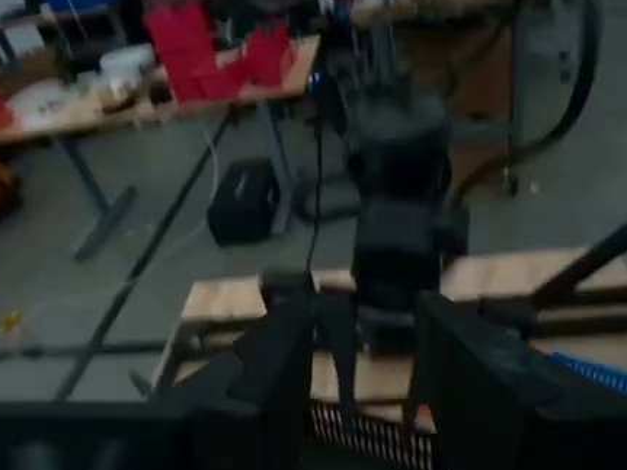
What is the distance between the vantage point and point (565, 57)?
11.363 ft

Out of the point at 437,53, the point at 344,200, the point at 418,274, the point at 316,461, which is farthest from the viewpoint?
the point at 344,200

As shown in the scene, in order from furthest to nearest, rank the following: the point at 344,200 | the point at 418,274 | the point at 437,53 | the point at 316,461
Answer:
the point at 344,200 → the point at 437,53 → the point at 316,461 → the point at 418,274

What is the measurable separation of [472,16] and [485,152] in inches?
25.26

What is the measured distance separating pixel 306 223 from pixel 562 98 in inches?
74.13

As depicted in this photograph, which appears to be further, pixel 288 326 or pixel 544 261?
pixel 544 261

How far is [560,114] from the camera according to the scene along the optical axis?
2829 millimetres

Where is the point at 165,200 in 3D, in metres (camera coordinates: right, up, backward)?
(-0.977, 0.230, -3.137)

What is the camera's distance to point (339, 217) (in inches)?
99.20

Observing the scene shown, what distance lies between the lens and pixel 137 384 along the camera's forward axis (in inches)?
28.59

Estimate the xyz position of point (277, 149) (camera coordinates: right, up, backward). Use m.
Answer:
(-0.198, 0.471, -2.599)

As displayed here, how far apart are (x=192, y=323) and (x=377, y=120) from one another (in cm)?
61.3

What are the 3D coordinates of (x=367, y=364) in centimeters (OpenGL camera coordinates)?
(7.8, -18.8, -68.1)

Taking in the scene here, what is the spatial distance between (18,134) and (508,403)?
8.805 ft

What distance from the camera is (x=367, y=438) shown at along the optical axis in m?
0.43

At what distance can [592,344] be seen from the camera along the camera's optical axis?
0.63 m

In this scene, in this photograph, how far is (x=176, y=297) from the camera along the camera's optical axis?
90.62 inches

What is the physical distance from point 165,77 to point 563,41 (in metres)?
3.19

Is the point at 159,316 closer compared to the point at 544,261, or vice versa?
the point at 544,261

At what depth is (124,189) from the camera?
329.8 cm

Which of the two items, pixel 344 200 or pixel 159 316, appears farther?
pixel 344 200

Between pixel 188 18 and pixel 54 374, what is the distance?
1.62 m

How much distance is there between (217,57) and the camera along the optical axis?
2.16m
